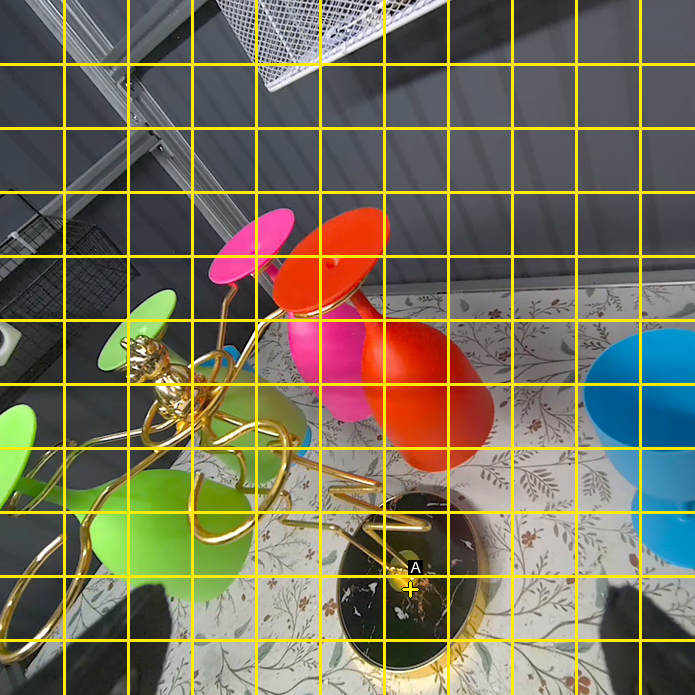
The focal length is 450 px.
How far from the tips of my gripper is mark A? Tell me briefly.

0.356m away.

